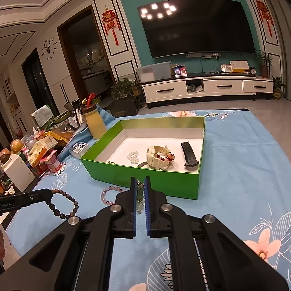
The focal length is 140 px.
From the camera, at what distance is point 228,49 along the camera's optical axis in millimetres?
1366

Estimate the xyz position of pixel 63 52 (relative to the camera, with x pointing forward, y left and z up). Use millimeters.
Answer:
(1889, 1593, 1827)

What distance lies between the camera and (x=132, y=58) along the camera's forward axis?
1839 millimetres

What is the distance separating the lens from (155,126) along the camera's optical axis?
41.6cm

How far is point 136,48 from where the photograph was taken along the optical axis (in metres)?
1.737

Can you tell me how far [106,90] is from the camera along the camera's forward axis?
11.779 ft

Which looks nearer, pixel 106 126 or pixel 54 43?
pixel 106 126

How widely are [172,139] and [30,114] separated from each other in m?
3.964

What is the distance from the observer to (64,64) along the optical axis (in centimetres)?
203.6

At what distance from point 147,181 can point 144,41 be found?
221.3cm

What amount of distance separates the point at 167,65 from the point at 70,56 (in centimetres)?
198.8

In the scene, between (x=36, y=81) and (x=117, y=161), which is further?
(x=36, y=81)

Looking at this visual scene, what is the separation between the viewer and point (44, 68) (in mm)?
2126

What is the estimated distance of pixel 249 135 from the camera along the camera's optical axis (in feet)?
1.088

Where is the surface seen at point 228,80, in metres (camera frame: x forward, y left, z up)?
(1.453, -1.115, 0.870)

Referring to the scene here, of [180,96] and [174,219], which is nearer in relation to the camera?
[174,219]

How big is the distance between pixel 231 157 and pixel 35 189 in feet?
2.058
